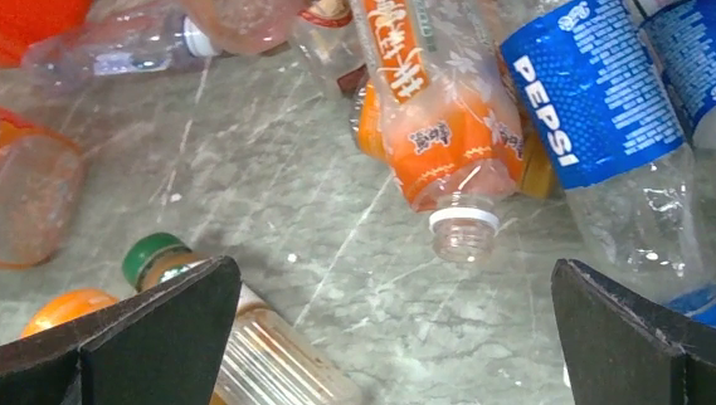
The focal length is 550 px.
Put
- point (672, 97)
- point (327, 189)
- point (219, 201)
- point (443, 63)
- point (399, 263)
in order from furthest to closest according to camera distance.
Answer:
point (219, 201) > point (327, 189) > point (399, 263) > point (672, 97) > point (443, 63)

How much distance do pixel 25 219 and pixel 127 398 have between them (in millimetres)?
373

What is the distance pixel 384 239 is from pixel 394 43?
0.418 ft

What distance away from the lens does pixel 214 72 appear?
0.44 metres

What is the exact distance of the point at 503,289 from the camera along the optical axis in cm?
30.2

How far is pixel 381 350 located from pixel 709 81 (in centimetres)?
22.4

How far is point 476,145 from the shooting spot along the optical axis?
0.23 meters

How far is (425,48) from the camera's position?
0.25 m

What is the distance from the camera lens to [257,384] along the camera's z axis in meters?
0.29

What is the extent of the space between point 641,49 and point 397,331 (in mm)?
197

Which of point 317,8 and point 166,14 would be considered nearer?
point 317,8

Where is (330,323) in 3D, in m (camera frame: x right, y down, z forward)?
(-0.016, 0.074, 0.336)

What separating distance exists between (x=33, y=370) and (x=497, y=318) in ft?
0.84

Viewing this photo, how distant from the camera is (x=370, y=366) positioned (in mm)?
319

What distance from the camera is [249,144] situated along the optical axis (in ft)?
1.32

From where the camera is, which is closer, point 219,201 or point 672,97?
point 672,97

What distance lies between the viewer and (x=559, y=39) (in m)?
0.22

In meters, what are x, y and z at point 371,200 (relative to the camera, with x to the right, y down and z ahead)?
(0.010, -0.001, 0.351)

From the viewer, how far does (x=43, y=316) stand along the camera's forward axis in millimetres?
337

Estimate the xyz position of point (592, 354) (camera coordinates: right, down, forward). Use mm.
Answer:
(50, 32, 112)

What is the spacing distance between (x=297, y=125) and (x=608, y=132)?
22.6 centimetres

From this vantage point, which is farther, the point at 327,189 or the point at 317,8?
the point at 327,189

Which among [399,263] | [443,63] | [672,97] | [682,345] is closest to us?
[682,345]
